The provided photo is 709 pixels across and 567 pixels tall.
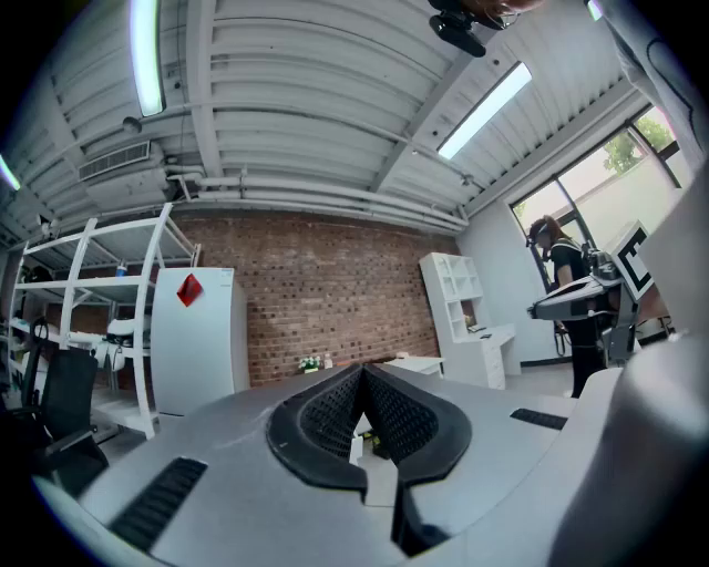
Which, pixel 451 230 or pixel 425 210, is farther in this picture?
pixel 451 230

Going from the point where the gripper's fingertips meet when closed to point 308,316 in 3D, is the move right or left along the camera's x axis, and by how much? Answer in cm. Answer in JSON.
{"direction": "left", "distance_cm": 48.6}

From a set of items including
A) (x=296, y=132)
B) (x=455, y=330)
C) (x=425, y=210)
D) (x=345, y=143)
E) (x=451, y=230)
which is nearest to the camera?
(x=296, y=132)

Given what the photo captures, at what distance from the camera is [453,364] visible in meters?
1.698

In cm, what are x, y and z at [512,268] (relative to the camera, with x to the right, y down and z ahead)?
(230.2, -20.5, 199.7)

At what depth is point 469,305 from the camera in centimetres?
246.5

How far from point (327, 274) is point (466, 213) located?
106.87 inches

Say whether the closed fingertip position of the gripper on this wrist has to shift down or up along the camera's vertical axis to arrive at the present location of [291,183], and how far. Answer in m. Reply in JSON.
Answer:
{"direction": "up", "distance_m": 1.012}

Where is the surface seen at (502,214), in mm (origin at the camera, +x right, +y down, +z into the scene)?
(2292, -1089, 2089)

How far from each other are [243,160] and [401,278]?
232.6cm

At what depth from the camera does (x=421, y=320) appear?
2029mm

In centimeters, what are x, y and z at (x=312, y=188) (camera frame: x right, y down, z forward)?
(-46.1, -93.8, 152.2)

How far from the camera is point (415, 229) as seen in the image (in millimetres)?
2574

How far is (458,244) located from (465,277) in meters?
0.992

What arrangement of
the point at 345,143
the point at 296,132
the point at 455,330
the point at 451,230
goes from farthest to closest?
the point at 451,230 → the point at 455,330 → the point at 345,143 → the point at 296,132

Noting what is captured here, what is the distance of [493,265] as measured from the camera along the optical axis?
89.42 inches

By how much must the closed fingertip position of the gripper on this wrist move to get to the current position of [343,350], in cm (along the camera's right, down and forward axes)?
(-15.4, 61.3, 144.6)

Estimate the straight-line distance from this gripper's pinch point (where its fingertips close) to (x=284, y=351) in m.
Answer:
1.514

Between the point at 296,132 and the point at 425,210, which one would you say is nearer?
the point at 296,132

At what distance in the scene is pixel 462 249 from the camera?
278.9cm

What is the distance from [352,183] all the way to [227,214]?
156.1 centimetres

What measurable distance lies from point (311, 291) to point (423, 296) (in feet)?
4.765

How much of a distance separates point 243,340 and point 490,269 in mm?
3307

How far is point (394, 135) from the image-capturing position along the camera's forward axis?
1.245 m

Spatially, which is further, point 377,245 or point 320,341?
point 377,245

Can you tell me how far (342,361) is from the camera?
4.973 feet

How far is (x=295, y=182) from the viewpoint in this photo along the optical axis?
56.46 inches
